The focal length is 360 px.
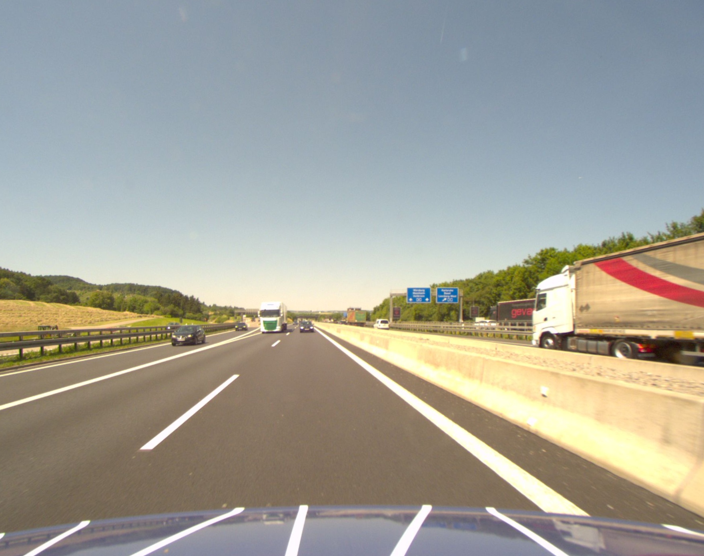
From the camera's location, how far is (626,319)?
1414 centimetres

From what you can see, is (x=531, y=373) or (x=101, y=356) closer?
(x=531, y=373)

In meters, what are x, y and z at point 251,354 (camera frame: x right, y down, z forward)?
(-5.03, 3.71, 16.86)

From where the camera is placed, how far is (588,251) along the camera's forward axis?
203ft

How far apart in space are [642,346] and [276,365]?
41.2ft

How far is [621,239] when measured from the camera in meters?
59.4

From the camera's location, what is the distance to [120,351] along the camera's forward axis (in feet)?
65.0

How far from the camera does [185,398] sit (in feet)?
24.0

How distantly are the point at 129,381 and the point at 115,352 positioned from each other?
12.3 metres

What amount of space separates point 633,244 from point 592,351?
49911 mm

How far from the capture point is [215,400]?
7.14 m

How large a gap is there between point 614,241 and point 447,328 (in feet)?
102

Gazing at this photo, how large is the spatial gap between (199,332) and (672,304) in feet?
78.3

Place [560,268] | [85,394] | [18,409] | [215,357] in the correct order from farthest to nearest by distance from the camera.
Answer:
[560,268] → [215,357] → [85,394] → [18,409]

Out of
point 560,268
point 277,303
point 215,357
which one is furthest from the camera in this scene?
point 560,268

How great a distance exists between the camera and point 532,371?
7.49 meters

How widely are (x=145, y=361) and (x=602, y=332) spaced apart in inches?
729

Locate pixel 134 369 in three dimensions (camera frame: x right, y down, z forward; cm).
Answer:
(-808, 333, 1214)

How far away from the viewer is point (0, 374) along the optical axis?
36.5 feet

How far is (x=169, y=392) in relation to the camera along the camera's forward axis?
26.1ft

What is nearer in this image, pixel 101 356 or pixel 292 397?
pixel 292 397

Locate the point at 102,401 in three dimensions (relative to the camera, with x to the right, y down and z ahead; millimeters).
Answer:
(-5533, 2667, 7061)
